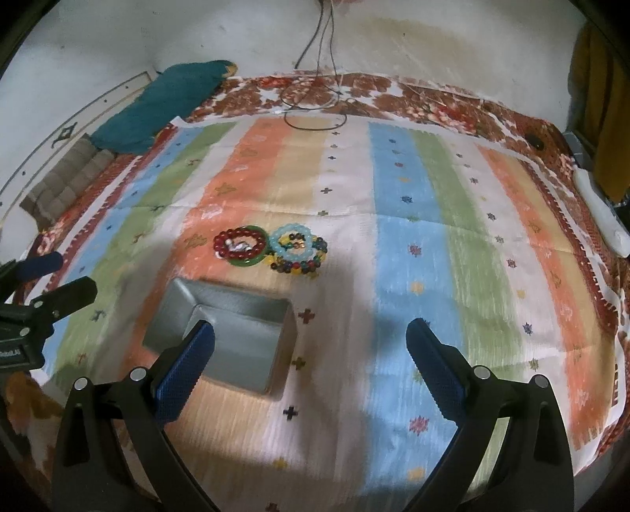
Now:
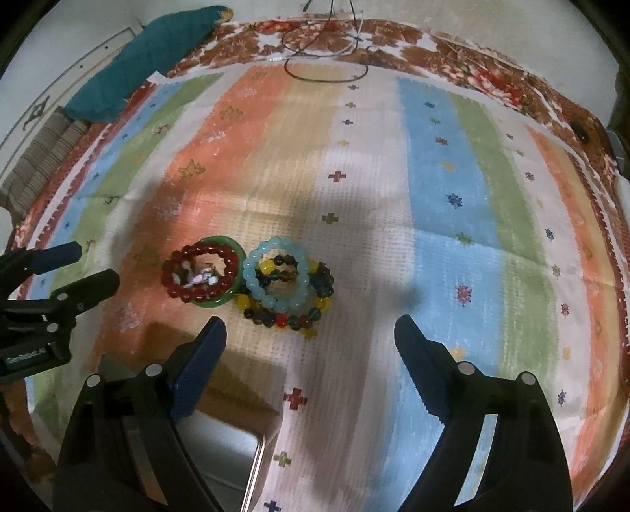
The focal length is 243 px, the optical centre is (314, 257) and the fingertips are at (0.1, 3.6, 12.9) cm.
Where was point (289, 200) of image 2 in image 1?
[296, 204]
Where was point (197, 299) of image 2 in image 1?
[236, 261]
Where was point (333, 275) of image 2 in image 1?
[326, 242]
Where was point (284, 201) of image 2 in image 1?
[293, 205]
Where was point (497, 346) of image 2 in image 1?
[449, 283]
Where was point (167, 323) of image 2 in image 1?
[213, 278]
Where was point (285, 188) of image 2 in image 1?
[293, 198]
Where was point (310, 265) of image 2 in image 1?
[312, 238]
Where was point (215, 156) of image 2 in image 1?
[242, 180]
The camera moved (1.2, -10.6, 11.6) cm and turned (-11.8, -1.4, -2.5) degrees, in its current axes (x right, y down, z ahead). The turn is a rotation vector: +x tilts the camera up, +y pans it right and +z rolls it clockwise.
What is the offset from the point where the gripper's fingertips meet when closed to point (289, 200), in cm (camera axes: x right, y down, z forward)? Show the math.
Same point in image 1: (296, 204)
Lens distortion: small
Without the rotation = (296, 204) rotated by (11.8, 1.4, 2.5) degrees = (305, 148)
Parallax in y = 148 - 200 = -52 px
Pixels from centre = 148 - 257 = -109 px
Depth = (focal length * move down - pixels from centre * move ahead) / parallax = (243 * (-10.6) - (-109) * 11.6) / (-52) = (-2575.8 - (-1264.4)) / (-52) = -1311.4 / (-52) = 25.2 cm
Right of the camera ~ -2.6 cm
Down from the camera ~ -6.2 cm
Offset = (right, down, depth) - fingertips = (-2.6, -6.2, 25.2) - (0.1, 3.6, 12.9) = (-2.7, -9.8, 12.3) cm
Between the fingers? no
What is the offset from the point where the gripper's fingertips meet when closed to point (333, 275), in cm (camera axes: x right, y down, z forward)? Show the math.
Same point in image 1: (326, 242)
Lens distortion: small
Without the rotation = (326, 242) rotated by (11.8, 1.4, 2.5) degrees = (334, 191)
Parallax in y = 191 - 275 = -84 px
Pixels from centre = 191 - 257 = -66 px
Depth = (focal length * move down - pixels from centre * move ahead) / parallax = (243 * (-10.6) - (-66) * 11.6) / (-84) = (-2575.8 - (-765.6)) / (-84) = -1810.2 / (-84) = 21.6 cm
Right of the camera = (x - centre x) * depth / focal length = (333 - 314) * 21.6 / 243 = 1.7 cm
Down from the camera = (y - centre y) * depth / focal length = (275 - 257) * 21.6 / 243 = 1.6 cm
Offset = (right, down, depth) - fingertips = (1.7, 1.6, 21.6) - (0.1, 3.6, 12.9) = (1.6, -2.0, 8.7) cm
Between the fingers? no
